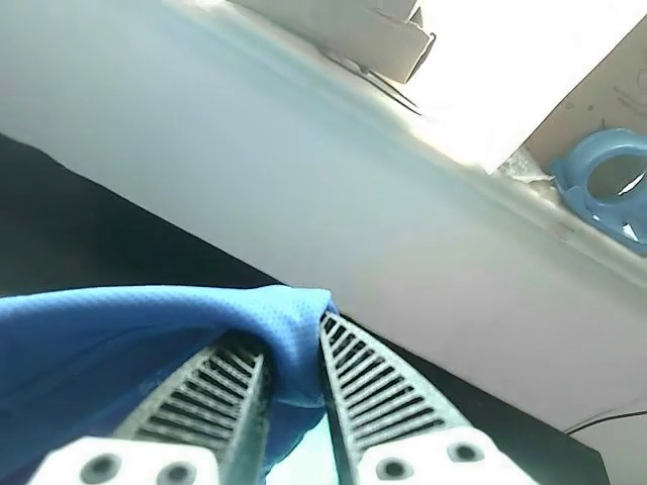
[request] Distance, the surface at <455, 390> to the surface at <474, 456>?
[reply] 54.1 cm.
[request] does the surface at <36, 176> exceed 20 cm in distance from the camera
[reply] Yes.
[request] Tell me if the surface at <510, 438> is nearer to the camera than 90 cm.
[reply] Yes.
